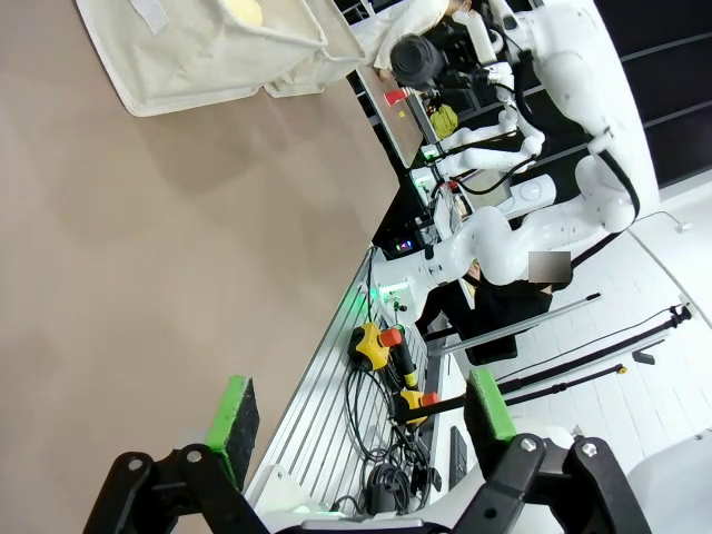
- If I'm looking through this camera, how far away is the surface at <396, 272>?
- 108.7 cm
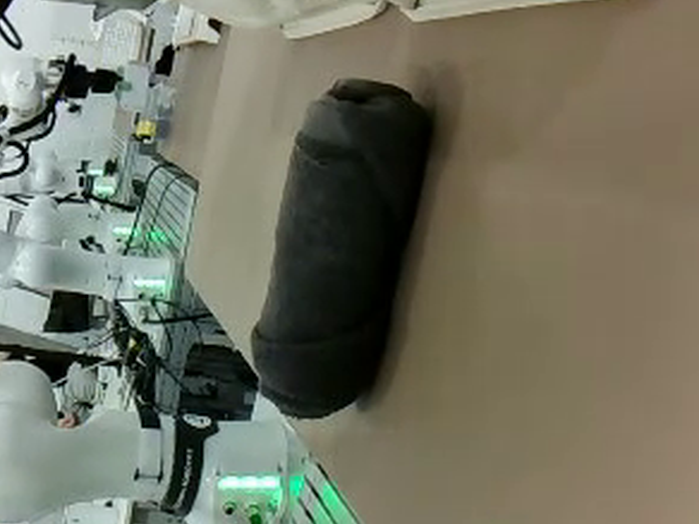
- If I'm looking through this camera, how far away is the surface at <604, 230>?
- 36.3 cm
